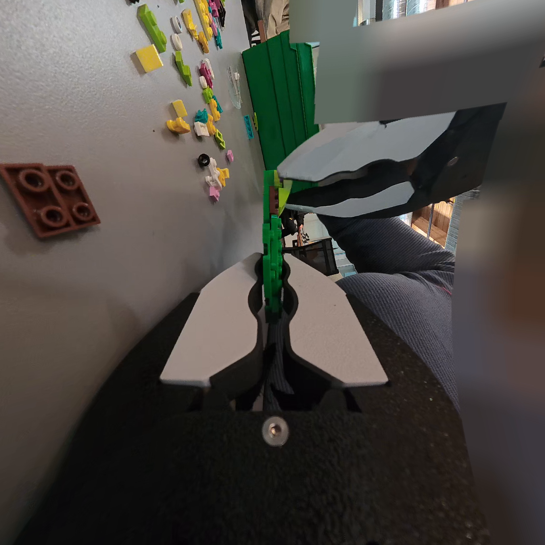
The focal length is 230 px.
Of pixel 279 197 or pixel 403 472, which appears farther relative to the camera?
pixel 279 197

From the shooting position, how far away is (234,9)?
430mm

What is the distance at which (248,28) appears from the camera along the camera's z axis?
1.50 m

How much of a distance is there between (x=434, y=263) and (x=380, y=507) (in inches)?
16.34

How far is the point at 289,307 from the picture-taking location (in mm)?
104

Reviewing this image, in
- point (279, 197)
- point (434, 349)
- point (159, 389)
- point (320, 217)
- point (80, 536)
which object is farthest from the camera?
point (320, 217)

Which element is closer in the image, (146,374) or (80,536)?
(80,536)

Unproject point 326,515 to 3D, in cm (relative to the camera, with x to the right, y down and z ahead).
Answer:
(0.9, 4.1, 3.9)

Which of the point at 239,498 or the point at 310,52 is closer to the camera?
the point at 239,498

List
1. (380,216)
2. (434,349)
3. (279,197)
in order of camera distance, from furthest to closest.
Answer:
(434,349) → (380,216) → (279,197)

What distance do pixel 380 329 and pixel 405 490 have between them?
0.146 ft

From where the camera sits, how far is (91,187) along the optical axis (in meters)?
0.07

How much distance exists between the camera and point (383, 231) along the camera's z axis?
1.289 feet

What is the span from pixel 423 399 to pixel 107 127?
0.13 metres

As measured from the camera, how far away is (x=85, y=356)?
6.2 cm

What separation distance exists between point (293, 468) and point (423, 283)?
347mm

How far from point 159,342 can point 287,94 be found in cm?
53.9

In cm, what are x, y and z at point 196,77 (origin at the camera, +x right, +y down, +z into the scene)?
(-5.9, -15.4, 18.0)

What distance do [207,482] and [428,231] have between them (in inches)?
205.60

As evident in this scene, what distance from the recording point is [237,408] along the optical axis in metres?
0.15

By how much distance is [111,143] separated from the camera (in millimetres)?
82

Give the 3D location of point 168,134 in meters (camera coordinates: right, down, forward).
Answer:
(-0.056, -0.074, 0.122)

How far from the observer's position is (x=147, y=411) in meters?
0.06
